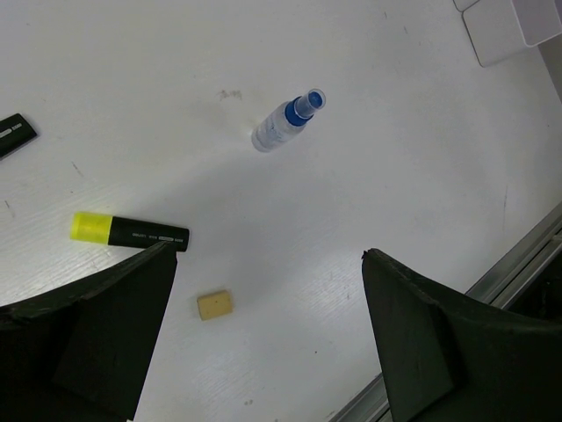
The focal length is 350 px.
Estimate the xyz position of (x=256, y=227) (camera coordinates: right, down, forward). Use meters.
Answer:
(-0.027, 0.015, 0.387)

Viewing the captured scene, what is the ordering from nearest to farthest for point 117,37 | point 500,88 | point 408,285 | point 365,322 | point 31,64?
1. point 408,285
2. point 31,64
3. point 117,37
4. point 365,322
5. point 500,88

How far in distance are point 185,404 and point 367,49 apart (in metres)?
0.478

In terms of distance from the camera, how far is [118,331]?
0.099m

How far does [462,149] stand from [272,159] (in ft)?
0.994

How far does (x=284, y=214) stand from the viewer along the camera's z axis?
15.72 inches

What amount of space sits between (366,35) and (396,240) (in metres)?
0.277

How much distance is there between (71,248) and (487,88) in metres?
0.612

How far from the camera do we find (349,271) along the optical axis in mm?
427

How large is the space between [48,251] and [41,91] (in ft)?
0.486

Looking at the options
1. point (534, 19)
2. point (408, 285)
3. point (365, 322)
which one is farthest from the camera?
point (534, 19)

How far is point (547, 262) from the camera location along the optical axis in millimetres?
556

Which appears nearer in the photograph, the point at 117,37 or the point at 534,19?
the point at 117,37

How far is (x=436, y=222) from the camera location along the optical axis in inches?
19.03

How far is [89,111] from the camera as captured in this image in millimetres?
331

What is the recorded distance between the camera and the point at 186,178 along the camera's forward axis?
1.186ft

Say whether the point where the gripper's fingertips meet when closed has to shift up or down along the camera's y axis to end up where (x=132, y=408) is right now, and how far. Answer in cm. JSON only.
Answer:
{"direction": "down", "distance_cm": 4.6}

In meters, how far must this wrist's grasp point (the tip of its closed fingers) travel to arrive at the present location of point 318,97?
0.175

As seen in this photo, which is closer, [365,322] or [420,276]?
[420,276]

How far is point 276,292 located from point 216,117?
0.673 feet

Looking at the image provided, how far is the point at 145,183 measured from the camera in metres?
0.346

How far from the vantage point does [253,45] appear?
1.308 feet

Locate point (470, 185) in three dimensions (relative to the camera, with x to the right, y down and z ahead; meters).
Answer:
(0.282, -0.043, 0.511)

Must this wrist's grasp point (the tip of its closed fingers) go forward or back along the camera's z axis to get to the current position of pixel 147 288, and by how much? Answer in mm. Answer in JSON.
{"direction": "back", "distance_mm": 29}

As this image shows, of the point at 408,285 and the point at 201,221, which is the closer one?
the point at 408,285

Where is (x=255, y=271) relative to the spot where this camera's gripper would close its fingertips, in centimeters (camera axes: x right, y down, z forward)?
(-2.2, 4.6, 23.4)

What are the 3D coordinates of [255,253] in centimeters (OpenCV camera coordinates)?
(-2.8, 4.4, 38.4)
